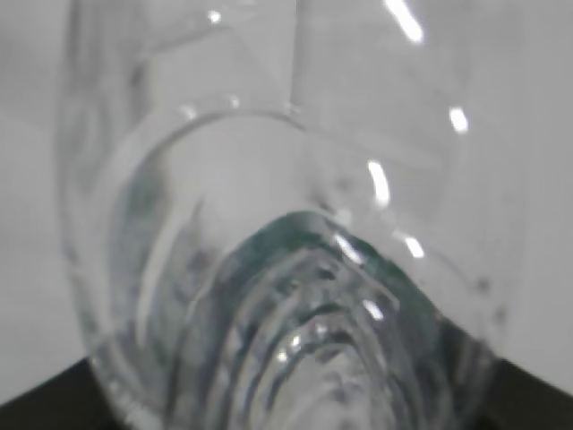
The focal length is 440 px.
What's the camera depth reading for the surface at [46, 154]? Answer in a sentence.
It's 25.7 centimetres away.

Range to the surface at [554, 244]? Answer in a sentence.
It's about 36.0 centimetres away.

Determine whether the surface at [539, 262] or the surface at [14, 67] is closer to the camera. Answer in a sentence.
The closer one is the surface at [14, 67].

How far does the camera sit from the surface at [14, 60]? Tell me briefly.
Looks like 24.8 centimetres.

i need the depth for the surface at [560, 223]
Tell me briefly.
About 36.0 centimetres.

Estimate the camera's range to the surface at [4, 370]. Tell me briefly.
Depth: 21.9 centimetres.

I'm wondering how far the surface at [560, 223] is from the surface at [46, 154]. Tell me briefly.
Just about 37.8 centimetres.

